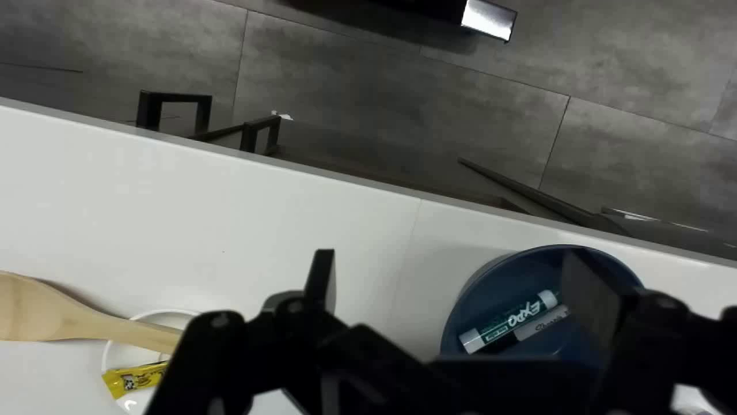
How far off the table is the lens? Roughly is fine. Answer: It's 358 mm up.
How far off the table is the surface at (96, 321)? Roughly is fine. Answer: It's 17 mm up.
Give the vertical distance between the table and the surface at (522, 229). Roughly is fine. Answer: Its height is 0 mm.
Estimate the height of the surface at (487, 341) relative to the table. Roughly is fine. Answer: It's 24 mm up.
